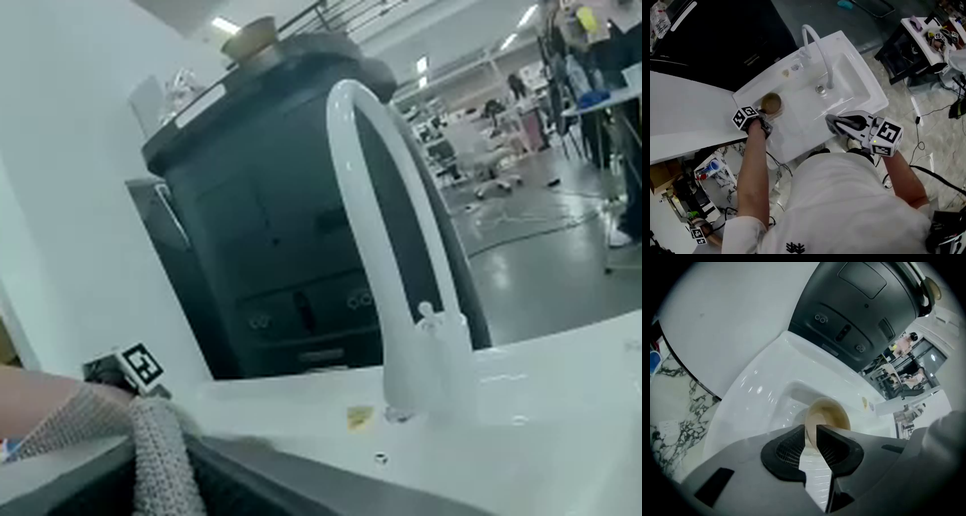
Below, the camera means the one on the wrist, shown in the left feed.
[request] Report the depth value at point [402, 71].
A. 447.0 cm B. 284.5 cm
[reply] A.
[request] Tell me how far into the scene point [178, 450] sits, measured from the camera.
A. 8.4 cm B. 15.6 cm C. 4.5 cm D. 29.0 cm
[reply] A.
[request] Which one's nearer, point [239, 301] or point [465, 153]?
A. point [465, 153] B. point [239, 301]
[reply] B.
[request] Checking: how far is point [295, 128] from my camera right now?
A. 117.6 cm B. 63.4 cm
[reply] B.
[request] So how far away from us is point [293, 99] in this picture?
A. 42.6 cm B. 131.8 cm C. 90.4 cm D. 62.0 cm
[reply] D.
